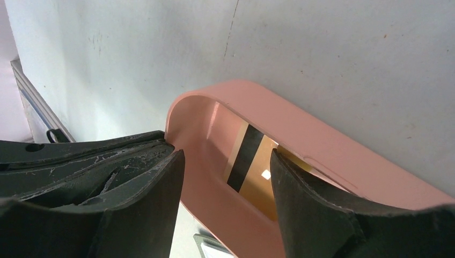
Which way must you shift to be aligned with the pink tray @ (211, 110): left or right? Left
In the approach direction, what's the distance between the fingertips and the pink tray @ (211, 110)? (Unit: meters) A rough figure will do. ~0.04 meters
